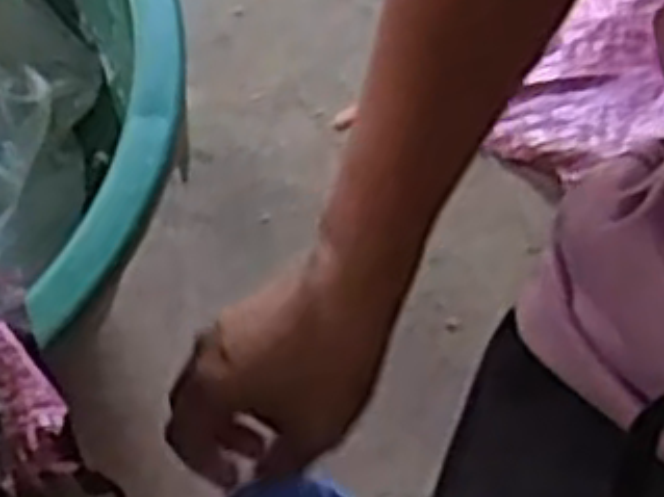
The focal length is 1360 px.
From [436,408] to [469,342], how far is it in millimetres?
44

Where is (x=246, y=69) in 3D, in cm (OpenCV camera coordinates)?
(-5.3, -11.0, 84.7)

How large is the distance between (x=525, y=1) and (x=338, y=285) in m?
0.129

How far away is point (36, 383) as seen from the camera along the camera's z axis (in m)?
0.482

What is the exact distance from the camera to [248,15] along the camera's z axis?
2.844ft

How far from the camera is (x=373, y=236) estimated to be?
0.530m

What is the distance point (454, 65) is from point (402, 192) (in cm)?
5.5

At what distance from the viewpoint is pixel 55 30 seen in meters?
0.717

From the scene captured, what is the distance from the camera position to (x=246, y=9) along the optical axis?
2.853 ft

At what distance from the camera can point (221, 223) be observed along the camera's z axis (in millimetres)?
779

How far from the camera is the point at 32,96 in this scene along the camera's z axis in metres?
0.697

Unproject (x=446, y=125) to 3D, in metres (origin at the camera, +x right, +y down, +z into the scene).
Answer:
(0.041, -0.045, 0.509)

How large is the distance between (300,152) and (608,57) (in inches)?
7.31

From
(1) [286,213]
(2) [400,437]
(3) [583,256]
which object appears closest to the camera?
(3) [583,256]

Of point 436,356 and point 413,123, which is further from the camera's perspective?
point 436,356

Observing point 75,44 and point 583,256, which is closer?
point 583,256

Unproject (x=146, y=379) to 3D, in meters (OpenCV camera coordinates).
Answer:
(-0.100, 0.071, 0.726)

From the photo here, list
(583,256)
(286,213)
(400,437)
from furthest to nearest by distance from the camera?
(286,213) > (400,437) > (583,256)

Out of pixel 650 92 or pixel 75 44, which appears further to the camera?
pixel 650 92

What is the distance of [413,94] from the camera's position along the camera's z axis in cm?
49.0

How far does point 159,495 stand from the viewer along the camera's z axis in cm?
68.6

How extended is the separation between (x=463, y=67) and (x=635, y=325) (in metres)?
0.108
